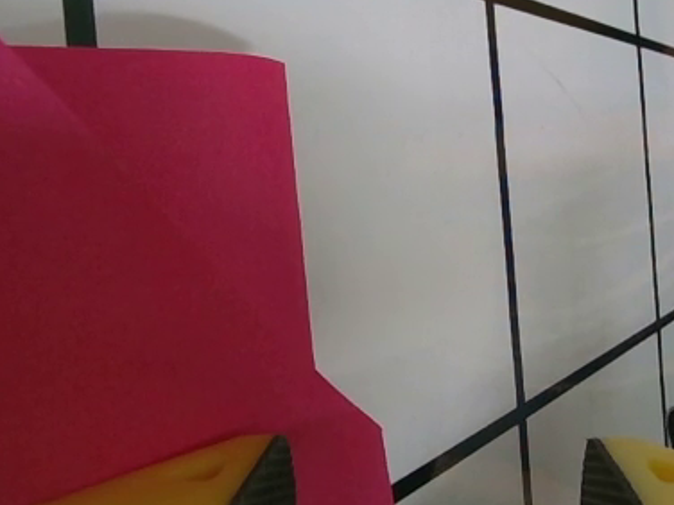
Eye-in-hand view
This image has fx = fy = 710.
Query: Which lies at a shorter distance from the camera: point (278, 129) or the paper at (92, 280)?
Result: The paper at (92, 280)
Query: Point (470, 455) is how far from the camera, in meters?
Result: 0.153 meters
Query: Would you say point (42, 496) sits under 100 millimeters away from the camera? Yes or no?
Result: Yes
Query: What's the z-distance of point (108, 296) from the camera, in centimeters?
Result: 8.2 centimeters
